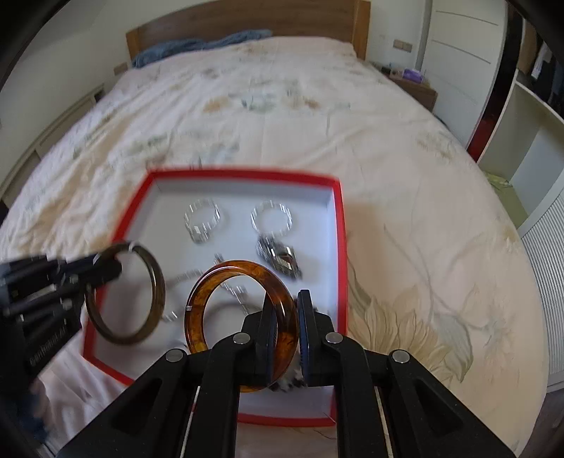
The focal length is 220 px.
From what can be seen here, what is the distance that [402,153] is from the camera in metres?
0.261

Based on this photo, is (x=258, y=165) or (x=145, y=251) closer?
(x=145, y=251)

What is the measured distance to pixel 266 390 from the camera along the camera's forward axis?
134 millimetres

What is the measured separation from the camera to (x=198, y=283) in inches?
4.90

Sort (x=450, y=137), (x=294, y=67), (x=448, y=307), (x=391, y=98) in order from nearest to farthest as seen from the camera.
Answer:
(x=448, y=307) < (x=450, y=137) < (x=391, y=98) < (x=294, y=67)

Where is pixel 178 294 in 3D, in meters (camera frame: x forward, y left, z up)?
(0.171, 0.096, -0.048)

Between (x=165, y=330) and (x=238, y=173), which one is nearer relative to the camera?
(x=165, y=330)

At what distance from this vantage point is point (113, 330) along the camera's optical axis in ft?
0.473

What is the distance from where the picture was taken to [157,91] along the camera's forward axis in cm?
52.8

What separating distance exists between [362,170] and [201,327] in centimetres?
23.2

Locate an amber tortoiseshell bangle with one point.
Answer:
(225, 273)

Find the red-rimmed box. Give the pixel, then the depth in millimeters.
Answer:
(341, 246), 164 millimeters

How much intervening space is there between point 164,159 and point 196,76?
0.600 metres

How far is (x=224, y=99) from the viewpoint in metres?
0.399

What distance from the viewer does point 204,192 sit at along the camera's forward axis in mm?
223

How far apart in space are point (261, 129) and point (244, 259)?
21.6 cm

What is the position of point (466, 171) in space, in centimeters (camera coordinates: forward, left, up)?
(24.6, -28.5, 10.9)

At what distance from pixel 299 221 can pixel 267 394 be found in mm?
156

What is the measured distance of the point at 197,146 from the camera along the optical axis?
282 millimetres

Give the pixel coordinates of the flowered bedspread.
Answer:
(423, 197)
